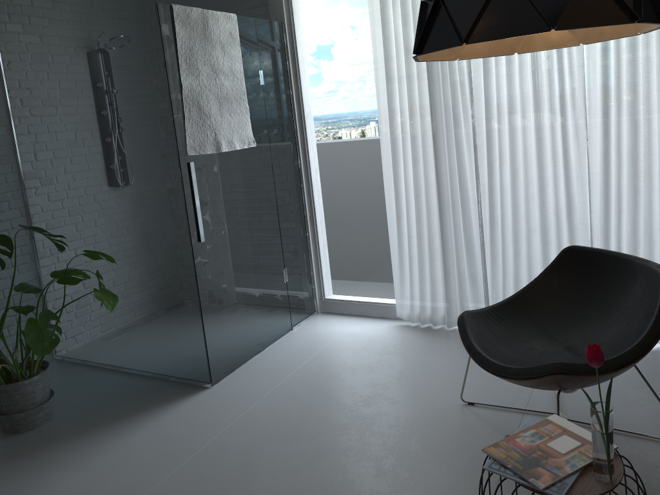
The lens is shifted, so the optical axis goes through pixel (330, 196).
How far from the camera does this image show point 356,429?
2.63 m

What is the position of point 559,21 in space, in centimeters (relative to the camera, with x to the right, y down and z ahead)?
(46, -35, 113)

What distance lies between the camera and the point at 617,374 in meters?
2.12

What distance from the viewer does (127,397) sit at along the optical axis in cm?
320

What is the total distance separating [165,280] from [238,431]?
0.96m

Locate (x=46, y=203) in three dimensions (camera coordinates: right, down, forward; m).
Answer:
(-1.82, 0.04, 3.64)

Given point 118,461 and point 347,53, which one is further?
point 347,53

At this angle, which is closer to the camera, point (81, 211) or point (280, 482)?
point (280, 482)

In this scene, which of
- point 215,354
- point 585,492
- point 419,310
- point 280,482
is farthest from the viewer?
point 419,310

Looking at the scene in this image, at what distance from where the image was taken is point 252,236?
11.7ft

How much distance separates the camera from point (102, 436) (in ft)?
9.22

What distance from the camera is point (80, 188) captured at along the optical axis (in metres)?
3.45

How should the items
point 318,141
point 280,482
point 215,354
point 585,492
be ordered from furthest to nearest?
point 318,141
point 215,354
point 280,482
point 585,492

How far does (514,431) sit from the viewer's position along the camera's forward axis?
97.8 inches

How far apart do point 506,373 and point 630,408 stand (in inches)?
30.5

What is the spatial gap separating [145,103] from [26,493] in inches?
74.8

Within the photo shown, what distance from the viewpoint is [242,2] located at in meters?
4.15

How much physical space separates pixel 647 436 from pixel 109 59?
3.16 meters

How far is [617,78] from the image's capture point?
2.95 metres

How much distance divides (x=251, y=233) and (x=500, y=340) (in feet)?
5.37

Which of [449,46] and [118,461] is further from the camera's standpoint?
[118,461]

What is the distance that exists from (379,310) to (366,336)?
0.32 metres

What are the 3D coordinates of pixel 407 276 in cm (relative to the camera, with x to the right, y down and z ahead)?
(51, 53, 377)
